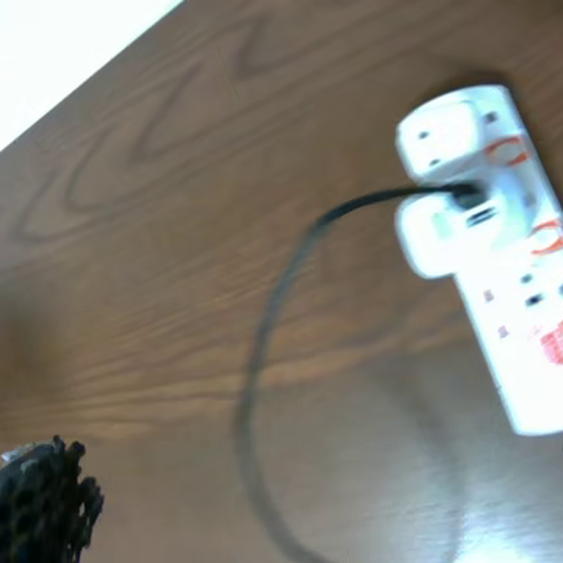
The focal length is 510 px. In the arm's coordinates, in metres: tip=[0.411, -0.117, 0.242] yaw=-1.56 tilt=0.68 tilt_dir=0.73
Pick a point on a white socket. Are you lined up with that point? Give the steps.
White socket: pixel (519, 282)
Going straight down, the gripper lands at: (496, 362)
Gap right in the picture ~ 0.015 m
Gap up in the picture ~ 0.047 m
Picture right, in the arm's axes = (cos(yaw), sin(yaw)) = (cos(-1.56), sin(-1.56)) = (0.011, -1.000)
Picture up, in the arm's axes = (-sin(yaw), cos(yaw)) = (1.000, 0.011)
Move = gap right * picture right + gap up * picture up = 0.015 * (0.011, -1.000) + 0.047 * (1.000, 0.011) = (0.047, -0.014) m
Goal = tip + move = (0.411, -0.117) + (0.047, -0.014) = (0.458, -0.131) m
Distance to move = sqrt(0.047**2 + (-0.014)**2) = 0.049 m
Lined up (within 0.02 m)? 0.049 >= 0.02, so no
